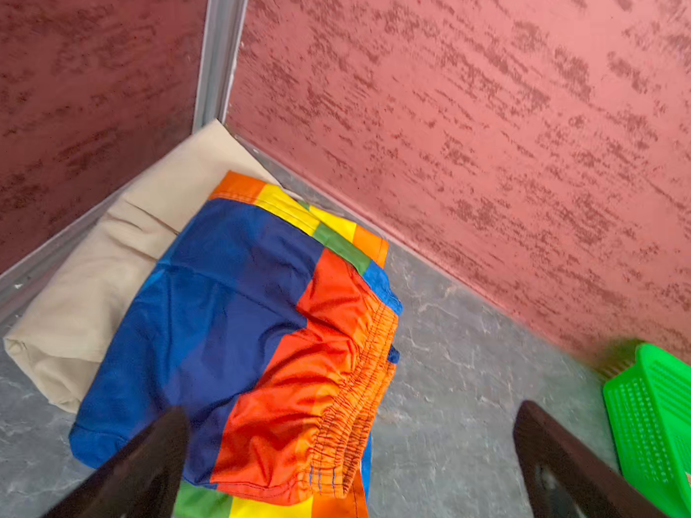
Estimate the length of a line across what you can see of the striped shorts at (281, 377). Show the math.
Real size ≈ 24.7 cm
Endpoints: (130, 305), (373, 422)
Size in pixels = √((373 - 130)² + (422 - 305)²) = 270 px
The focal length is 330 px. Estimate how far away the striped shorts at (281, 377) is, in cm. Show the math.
Depth = focal length × real size / size in pixels = 330 × 24.7 / 270 = 30.2 cm
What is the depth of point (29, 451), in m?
0.25
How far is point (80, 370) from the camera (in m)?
0.27
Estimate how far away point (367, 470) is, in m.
0.34
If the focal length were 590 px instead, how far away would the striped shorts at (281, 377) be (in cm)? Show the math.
Depth = focal length × real size / size in pixels = 590 × 24.7 / 270 = 54.0 cm
